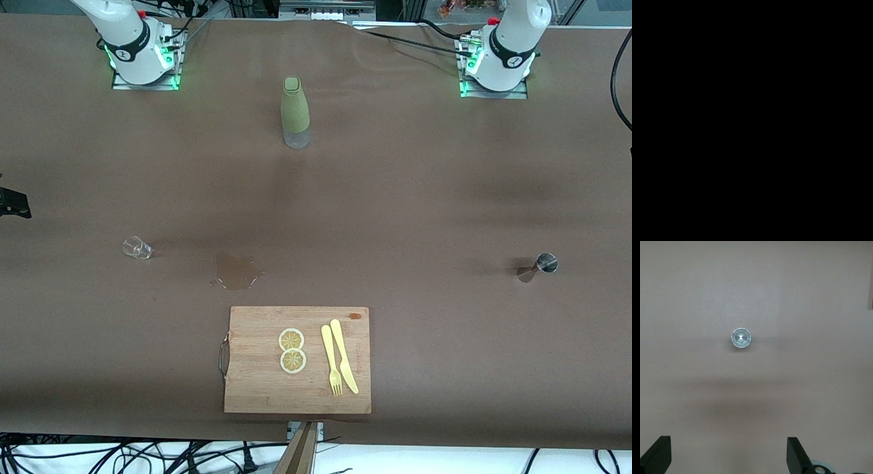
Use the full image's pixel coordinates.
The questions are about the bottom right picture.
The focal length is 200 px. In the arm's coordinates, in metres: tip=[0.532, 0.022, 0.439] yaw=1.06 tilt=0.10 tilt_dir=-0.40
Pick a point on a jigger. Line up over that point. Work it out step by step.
Jigger: pixel (741, 338)
Where the gripper would land: (737, 359)
Offset right in the picture ≈ 0.012 m
Offset up in the picture ≈ 0.063 m
Picture right, in the arm's axes = (cos(yaw), sin(yaw)) = (cos(1.06), sin(1.06)) = (0.489, 0.872)
Picture up, in the arm's axes = (-sin(yaw), cos(yaw)) = (-0.872, 0.489)
Move = offset right · picture right + offset up · picture up = 0.012 · (0.489, 0.872) + 0.063 · (-0.872, 0.489) = (-0.049, 0.041) m
Goal = tip + move = (0.532, 0.022) + (-0.049, 0.041) = (0.483, 0.063) m
Length of the move = √((-0.049)² + 0.041²) = 0.064 m
Lined up before the move (within 0.02 m)? 0.064 ≥ 0.02, so no
